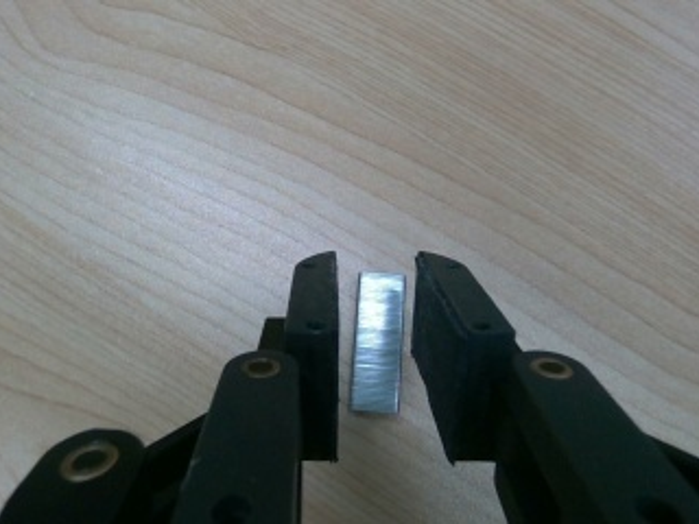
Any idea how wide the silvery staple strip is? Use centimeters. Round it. 1 cm
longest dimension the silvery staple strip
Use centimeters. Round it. 3 cm
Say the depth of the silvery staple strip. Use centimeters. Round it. 12 cm
